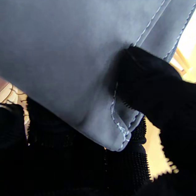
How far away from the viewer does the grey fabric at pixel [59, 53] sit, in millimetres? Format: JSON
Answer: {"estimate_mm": 81}
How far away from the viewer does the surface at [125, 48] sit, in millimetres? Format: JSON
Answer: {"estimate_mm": 106}
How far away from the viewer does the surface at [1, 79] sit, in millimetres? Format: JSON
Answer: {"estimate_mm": 417}
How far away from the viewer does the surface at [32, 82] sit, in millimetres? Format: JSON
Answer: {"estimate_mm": 76}
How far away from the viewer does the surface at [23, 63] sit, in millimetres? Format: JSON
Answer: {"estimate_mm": 73}
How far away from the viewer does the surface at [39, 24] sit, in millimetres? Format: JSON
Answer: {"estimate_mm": 74}
